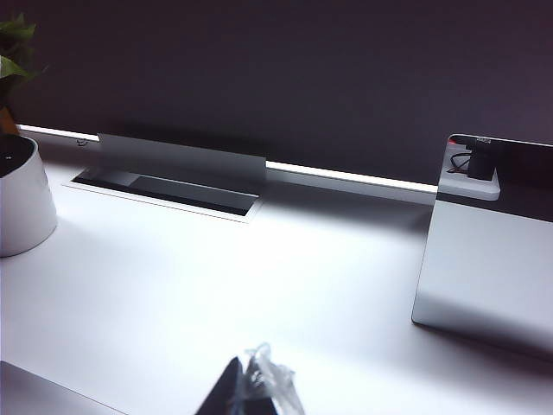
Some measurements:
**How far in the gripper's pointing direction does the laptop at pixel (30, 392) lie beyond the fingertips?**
~18.4 centimeters

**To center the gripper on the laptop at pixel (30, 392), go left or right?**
left

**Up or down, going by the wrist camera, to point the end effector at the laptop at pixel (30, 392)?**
down

